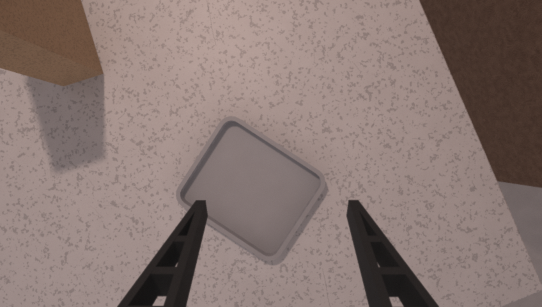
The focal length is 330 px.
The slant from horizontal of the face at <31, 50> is 90°.
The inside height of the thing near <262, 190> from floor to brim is 12 millimeters.
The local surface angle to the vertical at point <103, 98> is 90°.
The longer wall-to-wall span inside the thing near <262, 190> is 132 millimeters.
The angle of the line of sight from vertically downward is 2°.
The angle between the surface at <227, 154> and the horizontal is 0°.
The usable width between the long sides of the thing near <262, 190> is 111 millimeters.
